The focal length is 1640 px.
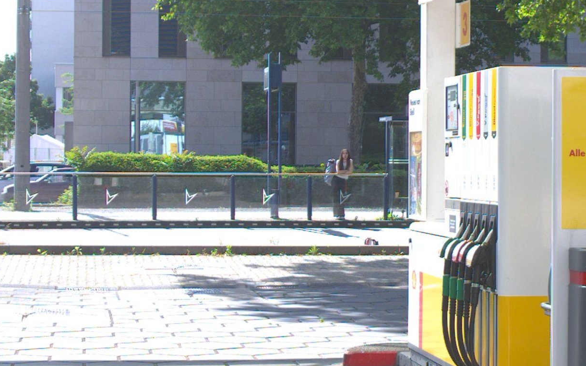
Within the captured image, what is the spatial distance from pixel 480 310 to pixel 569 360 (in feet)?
4.05

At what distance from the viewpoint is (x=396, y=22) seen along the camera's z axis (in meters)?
60.4

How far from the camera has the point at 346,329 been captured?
14.7 m

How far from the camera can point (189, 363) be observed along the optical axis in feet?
39.6

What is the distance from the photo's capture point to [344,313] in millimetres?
16308

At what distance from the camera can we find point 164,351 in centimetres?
1270

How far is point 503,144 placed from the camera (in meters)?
8.72

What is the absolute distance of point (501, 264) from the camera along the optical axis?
28.1ft

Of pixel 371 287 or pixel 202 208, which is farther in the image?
pixel 202 208

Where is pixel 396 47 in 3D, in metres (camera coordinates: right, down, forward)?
(3.85, -4.99, 61.02)

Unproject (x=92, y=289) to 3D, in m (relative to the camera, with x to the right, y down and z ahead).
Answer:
(-2.36, 1.24, 19.44)

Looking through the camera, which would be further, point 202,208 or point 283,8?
point 283,8

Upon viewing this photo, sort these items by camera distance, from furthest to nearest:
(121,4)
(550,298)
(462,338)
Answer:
(121,4)
(462,338)
(550,298)

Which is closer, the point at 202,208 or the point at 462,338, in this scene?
the point at 462,338

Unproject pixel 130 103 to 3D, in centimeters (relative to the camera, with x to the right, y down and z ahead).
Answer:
(-726, -355, 7373)

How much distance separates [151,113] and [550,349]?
6108 centimetres

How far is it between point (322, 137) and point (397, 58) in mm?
14539

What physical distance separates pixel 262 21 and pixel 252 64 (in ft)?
8.75

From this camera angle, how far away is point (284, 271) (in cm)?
2130

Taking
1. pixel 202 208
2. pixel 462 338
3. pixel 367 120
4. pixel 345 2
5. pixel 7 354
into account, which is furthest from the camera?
pixel 367 120

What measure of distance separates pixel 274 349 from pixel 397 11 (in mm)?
48252

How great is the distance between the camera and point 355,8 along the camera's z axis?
190 ft

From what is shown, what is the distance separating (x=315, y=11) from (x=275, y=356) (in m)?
47.7
